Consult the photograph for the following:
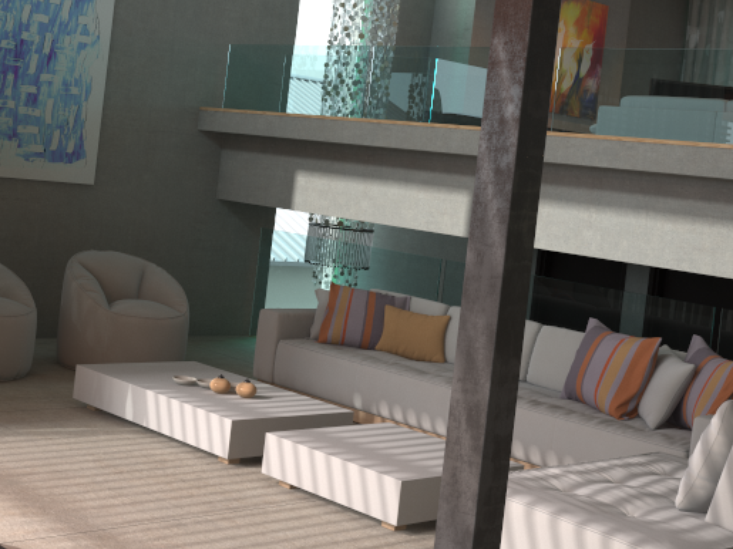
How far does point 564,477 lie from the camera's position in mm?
5469

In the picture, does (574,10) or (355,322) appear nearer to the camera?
(355,322)

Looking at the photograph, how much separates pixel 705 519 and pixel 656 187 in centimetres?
321

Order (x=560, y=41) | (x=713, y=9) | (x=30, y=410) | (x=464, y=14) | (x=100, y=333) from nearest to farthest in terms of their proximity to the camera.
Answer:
(x=30, y=410), (x=100, y=333), (x=464, y=14), (x=560, y=41), (x=713, y=9)

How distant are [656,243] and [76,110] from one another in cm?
452

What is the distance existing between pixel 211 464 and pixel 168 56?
4697 mm

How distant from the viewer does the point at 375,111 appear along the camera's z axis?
945 cm

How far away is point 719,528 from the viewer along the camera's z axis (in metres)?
5.03

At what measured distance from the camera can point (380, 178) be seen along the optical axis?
9519mm

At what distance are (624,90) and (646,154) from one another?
1.84 ft

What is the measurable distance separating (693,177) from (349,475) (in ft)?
10.4

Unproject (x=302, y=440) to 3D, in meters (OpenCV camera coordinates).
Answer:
(-0.32, 0.80, 6.23)

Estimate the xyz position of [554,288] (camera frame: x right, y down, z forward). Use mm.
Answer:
(1315, 85, 9061)

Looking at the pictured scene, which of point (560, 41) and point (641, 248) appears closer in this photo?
point (641, 248)

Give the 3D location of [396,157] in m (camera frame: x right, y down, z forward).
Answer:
(0.22, -0.88, 9.41)

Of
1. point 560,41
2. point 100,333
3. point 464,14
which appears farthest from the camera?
point 560,41

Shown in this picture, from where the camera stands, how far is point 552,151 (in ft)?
26.6

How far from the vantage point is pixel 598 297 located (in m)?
8.81

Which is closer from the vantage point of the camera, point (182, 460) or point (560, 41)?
point (182, 460)

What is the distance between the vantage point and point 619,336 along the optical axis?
23.9 feet

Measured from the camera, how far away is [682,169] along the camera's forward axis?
7492mm

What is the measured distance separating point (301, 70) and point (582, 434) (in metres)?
4.33

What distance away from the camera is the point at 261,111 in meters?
10.0
